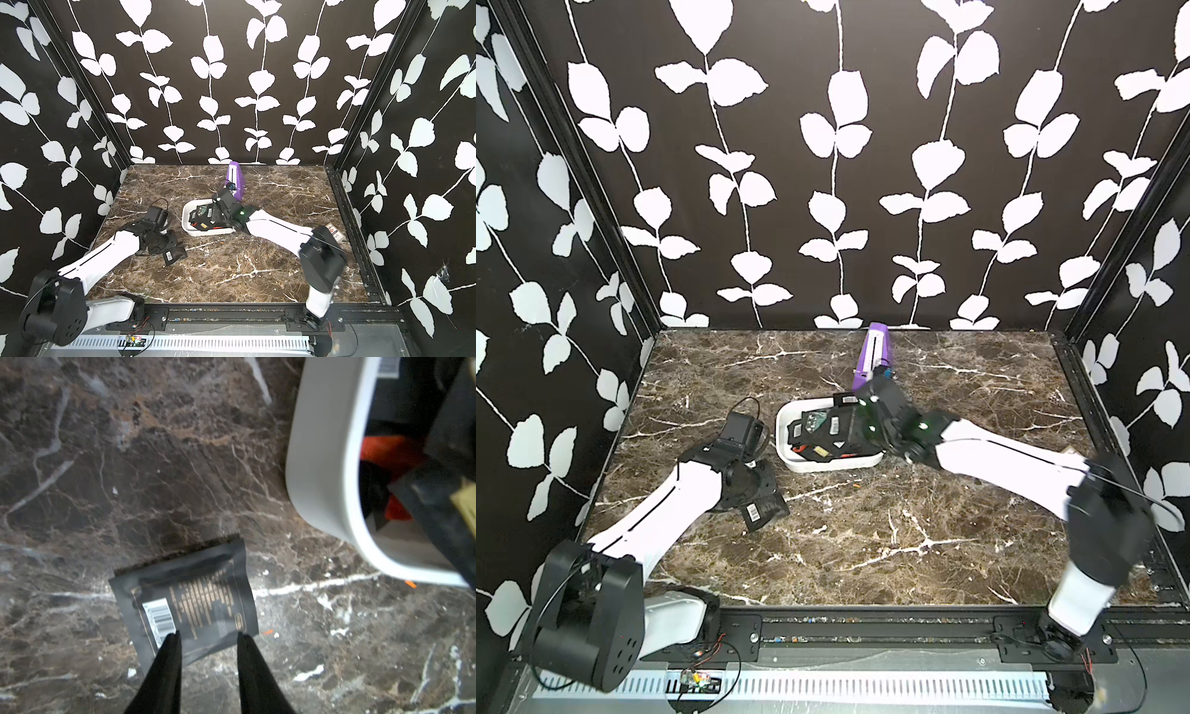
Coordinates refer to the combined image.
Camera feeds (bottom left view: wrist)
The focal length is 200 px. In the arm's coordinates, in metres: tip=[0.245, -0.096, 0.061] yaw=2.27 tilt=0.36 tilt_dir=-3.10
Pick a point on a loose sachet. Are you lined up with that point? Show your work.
Loose sachet: at (194, 594)
Spot straight below the gripper: (200, 597)
Offset right in the picture ≈ -0.003 m
Offset up in the picture ≈ 0.003 m
Picture right, in the arm's axes = (cos(yaw), sin(yaw)) = (cos(2.27), sin(2.27)) = (-0.644, 0.765)
Picture up, in the arm's axes = (-sin(yaw), cos(yaw)) = (-0.765, -0.644)
Move = offset right · picture right + offset up · picture up = -0.003 · (-0.644, 0.765) + 0.003 · (-0.765, -0.644) = (0.000, -0.004) m
Target = tip + move = (0.245, -0.096) + (0.000, -0.004) = (0.245, -0.100) m
Distance to move = √(0.000² + (-0.004)²) = 0.004 m
Lined up (within 0.02 m)? 0.004 < 0.02, so yes
